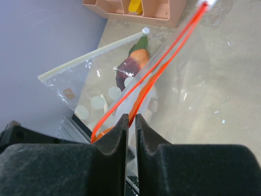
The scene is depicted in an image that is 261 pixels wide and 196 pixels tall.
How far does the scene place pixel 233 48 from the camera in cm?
31.5

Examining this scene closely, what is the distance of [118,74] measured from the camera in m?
0.358

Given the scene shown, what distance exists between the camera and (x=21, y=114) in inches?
21.39

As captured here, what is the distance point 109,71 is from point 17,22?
32.1cm

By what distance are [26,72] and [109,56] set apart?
1.068ft

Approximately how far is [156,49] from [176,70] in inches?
3.49

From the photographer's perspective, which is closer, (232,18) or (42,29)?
(232,18)

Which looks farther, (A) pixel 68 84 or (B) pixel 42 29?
(B) pixel 42 29

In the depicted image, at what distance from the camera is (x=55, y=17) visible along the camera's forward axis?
0.499 meters

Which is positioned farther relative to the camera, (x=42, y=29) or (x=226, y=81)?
(x=42, y=29)

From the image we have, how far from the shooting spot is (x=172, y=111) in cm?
38.2

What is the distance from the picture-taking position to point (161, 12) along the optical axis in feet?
1.416

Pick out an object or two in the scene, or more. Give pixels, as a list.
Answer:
- clear dotted zip-top bag (98, 88)

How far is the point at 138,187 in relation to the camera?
0.419 meters

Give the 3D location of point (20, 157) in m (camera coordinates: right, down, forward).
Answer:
(-0.023, 0.012, 0.033)

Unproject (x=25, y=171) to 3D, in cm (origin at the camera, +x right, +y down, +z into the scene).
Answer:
(-2.1, 1.4, 3.1)

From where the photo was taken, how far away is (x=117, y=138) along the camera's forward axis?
88mm

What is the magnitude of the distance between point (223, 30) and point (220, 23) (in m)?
0.019
